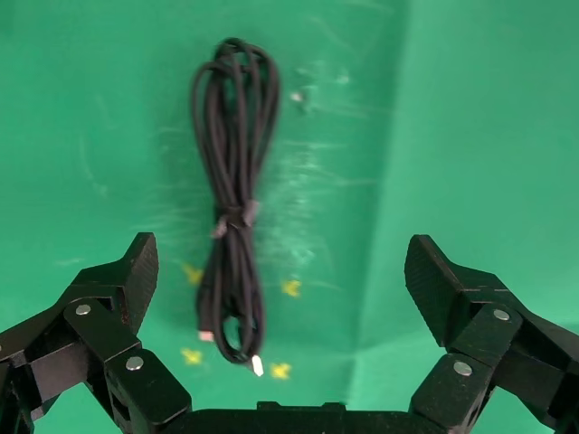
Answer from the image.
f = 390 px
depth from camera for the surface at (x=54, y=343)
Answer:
In this image, the depth of the surface at (x=54, y=343) is roughly 96mm.
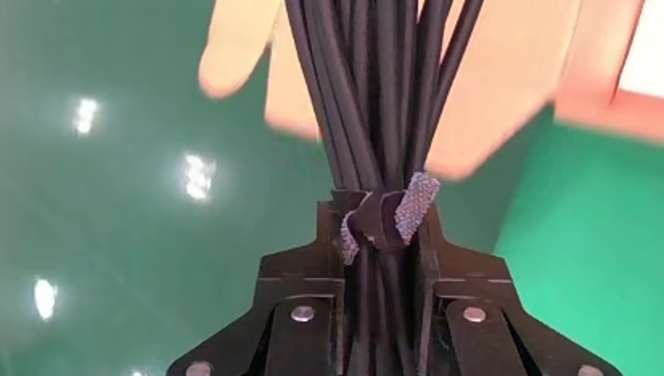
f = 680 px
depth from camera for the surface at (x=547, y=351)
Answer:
In this image, the depth of the surface at (x=547, y=351) is roughly 111mm.
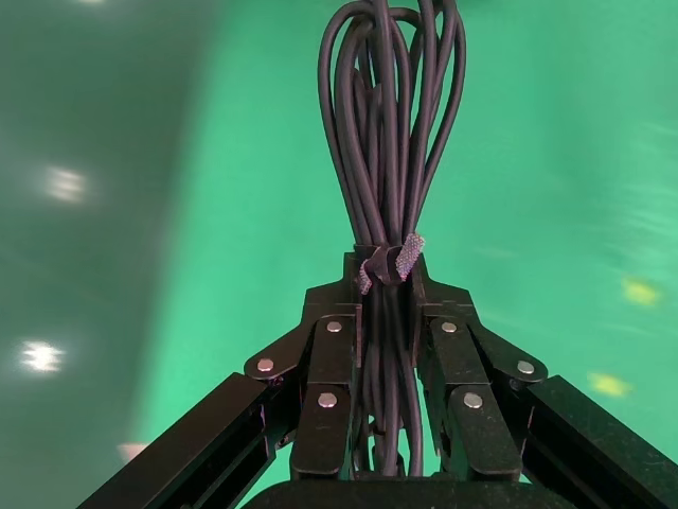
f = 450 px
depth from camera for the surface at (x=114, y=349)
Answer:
In this image, the depth of the surface at (x=114, y=349) is roughly 299mm.
